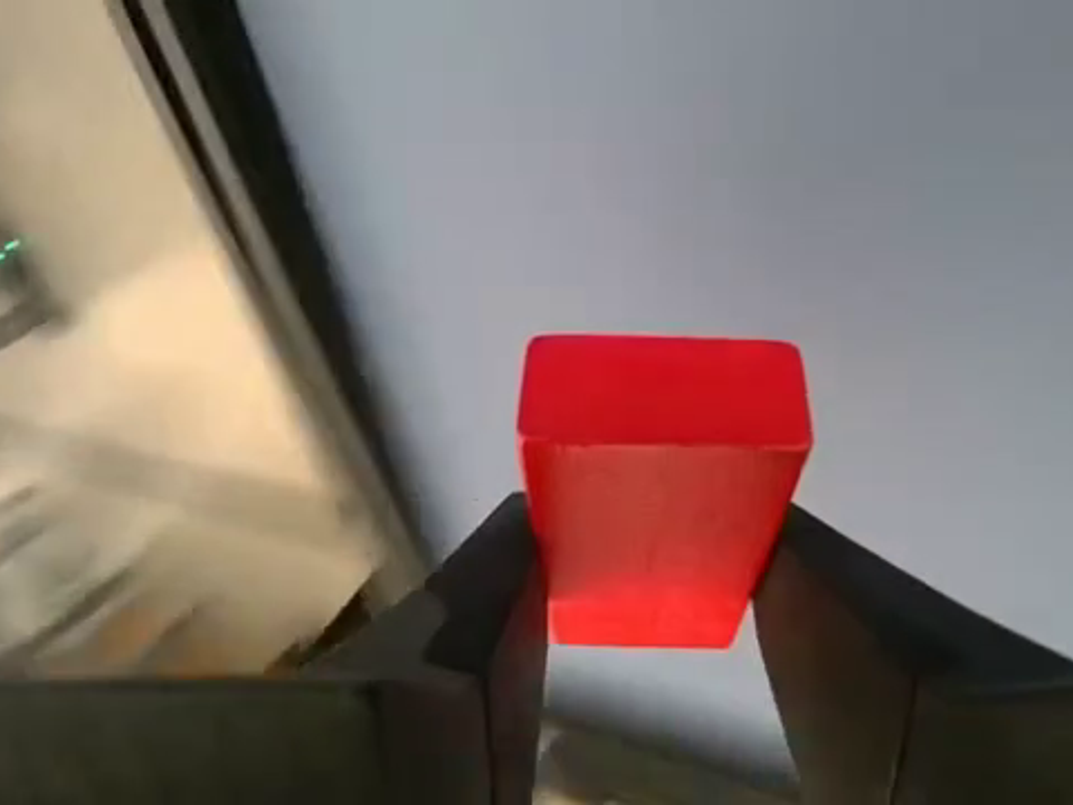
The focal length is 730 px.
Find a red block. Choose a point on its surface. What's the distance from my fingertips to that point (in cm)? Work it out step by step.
Where the fingertips would meet: at (658, 536), depth ≈ 11.0 cm
Red block: at (662, 425), depth ≈ 7.8 cm
Ahead = object depth − fingertip depth = 7.8 − 11.0 = -3.2 cm
Right of the fingertips ≈ -0.2 cm
Down from the fingertips ≈ -1.7 cm
Distance = √(ahead² + right² + down²) = √((-3.2)² + (-0.2)² + (-1.7)²) = 3.6 cm
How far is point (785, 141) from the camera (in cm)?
12.9
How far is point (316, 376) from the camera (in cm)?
20.6
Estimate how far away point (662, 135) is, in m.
0.138
